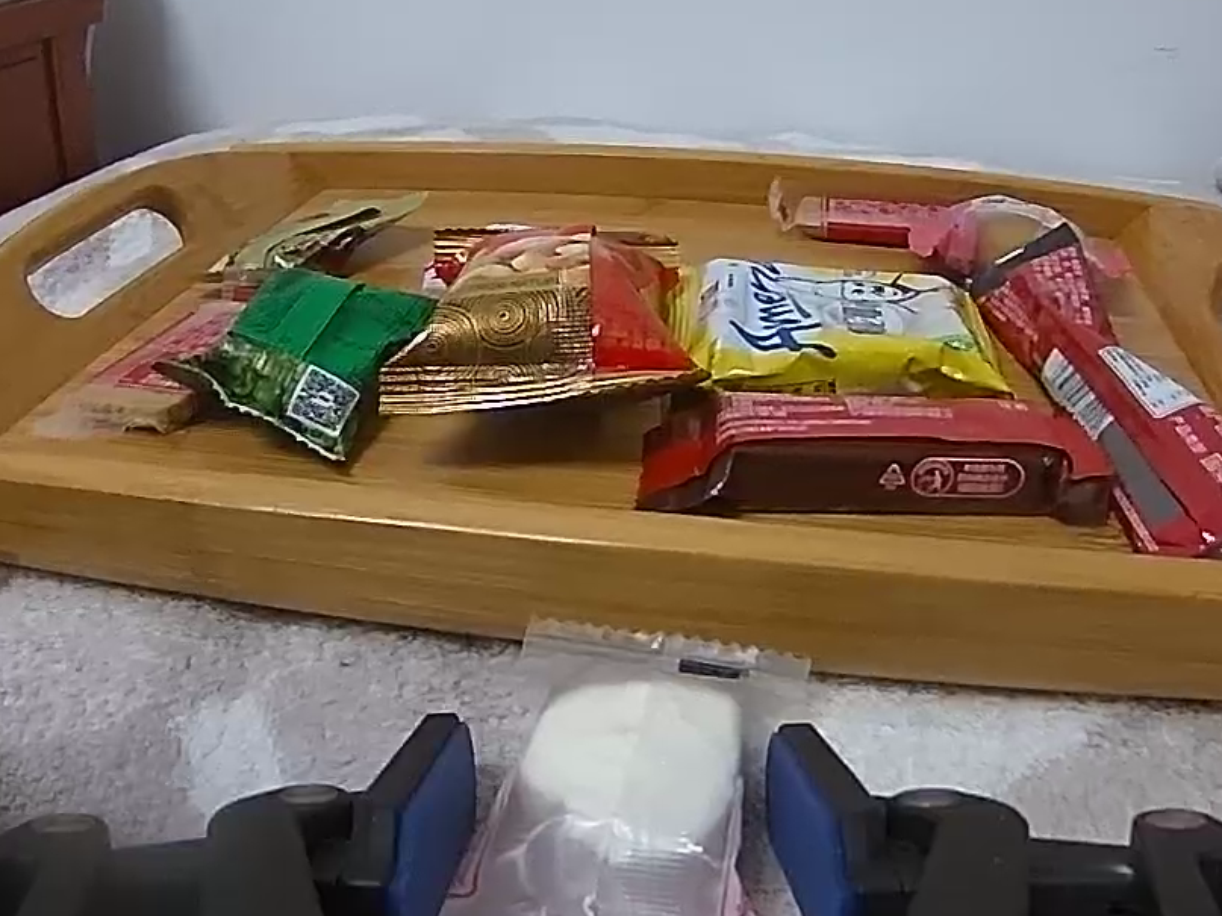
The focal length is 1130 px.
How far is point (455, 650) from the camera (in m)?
0.202
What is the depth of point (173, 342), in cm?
27.8
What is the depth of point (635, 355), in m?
0.224
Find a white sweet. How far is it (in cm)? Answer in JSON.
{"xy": [623, 759], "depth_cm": 14.0}
